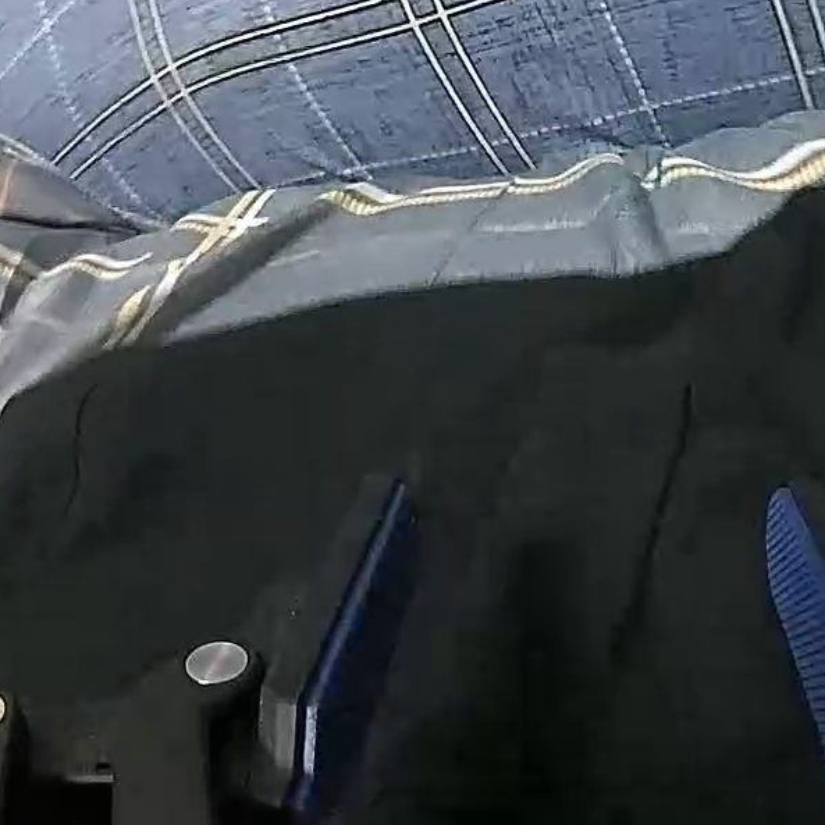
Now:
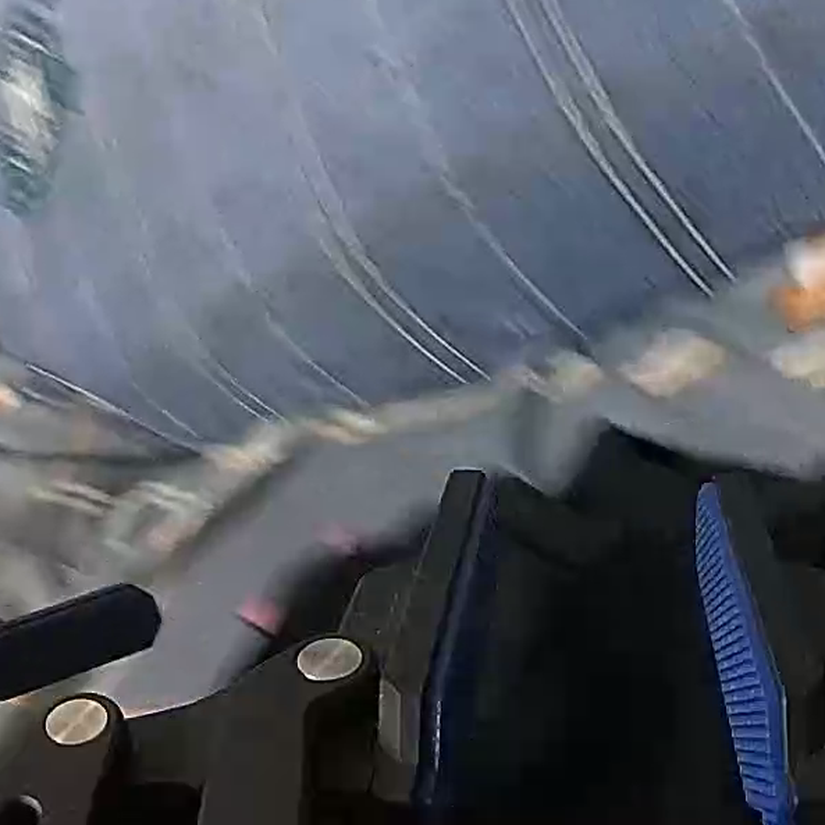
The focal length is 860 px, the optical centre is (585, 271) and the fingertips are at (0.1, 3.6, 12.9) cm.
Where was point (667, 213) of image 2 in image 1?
[806, 19]
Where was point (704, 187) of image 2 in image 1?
out of view
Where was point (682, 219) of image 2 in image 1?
[819, 28]
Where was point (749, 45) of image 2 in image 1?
out of view
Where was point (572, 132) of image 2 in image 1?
out of view
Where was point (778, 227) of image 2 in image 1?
out of view
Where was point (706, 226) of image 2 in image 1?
out of view
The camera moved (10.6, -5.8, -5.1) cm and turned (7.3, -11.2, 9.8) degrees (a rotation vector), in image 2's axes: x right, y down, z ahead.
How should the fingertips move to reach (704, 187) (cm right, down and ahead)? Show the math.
Match in image 1: out of view, so can't triangulate
Depth: about 37.1 cm
Right of the camera = (x - centre x) * depth / focal length = (704 - 585) * 37.1 / 860 = 5.1 cm
Down from the camera = (y - centre y) * depth / focal length = (187 - 271) * 37.1 / 860 = -3.6 cm
Offset = (right, down, depth) - fingertips = (5.1, -3.6, 37.1) - (0.1, 3.6, 12.9) = (5.0, -7.2, 24.2) cm
Would the fingertips close on that exact spot? no
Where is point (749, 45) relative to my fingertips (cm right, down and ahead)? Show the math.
Match in image 1: out of view, so can't triangulate
Depth: about 34.0 cm
Right of the camera: about 6.7 cm
Down from the camera: about -9.3 cm
Offset = (right, down, depth) - fingertips = (6.7, -9.3, 34.0) - (0.1, 3.6, 12.9) = (6.6, -12.9, 21.1) cm
Would the fingertips close on that exact spot? no
